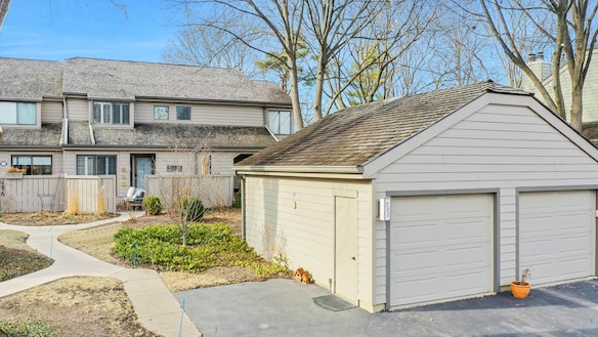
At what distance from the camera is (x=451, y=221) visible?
7852 millimetres

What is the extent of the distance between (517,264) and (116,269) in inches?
319

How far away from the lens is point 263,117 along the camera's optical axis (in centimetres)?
2513

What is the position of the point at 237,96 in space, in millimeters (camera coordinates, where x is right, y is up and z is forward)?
(-3411, 3951, 24447)

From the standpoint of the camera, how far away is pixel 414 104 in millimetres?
9430

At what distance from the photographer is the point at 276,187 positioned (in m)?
10.5

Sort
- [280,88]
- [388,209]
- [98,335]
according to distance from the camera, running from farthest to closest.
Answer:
1. [280,88]
2. [388,209]
3. [98,335]

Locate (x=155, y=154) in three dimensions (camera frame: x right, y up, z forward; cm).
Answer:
(-697, 70, 2156)

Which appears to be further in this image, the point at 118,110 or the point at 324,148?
the point at 118,110

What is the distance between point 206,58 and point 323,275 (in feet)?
84.4

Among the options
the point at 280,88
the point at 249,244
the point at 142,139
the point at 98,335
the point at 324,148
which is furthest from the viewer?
the point at 280,88

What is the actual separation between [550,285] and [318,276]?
456 centimetres

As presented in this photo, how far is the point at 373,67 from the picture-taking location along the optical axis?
25.7 m

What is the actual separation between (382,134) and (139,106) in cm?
1748

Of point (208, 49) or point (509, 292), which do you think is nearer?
point (509, 292)

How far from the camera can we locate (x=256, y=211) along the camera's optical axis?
38.3ft

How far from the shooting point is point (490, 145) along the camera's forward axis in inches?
320

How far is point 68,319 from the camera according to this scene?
6.45 metres

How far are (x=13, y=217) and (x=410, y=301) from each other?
15.4m

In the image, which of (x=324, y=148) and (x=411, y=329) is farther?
(x=324, y=148)

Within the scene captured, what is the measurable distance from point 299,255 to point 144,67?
19.7 metres

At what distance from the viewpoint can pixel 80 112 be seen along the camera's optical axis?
21.4 metres

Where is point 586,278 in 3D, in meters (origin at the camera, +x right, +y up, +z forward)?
(5.97, -2.28, 9.18)
